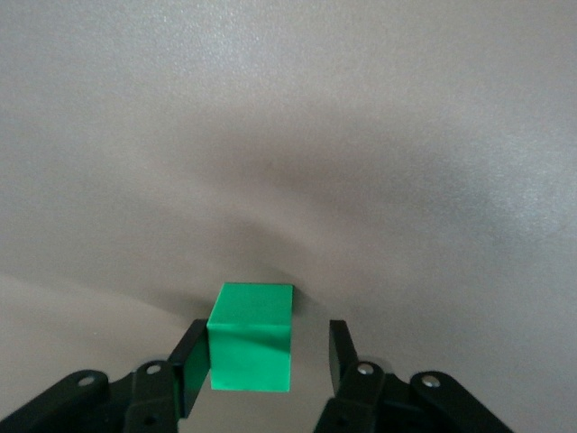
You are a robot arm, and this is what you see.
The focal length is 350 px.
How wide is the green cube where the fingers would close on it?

3.4 cm.

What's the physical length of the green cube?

4.8 cm.

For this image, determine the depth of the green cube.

14.6 cm.

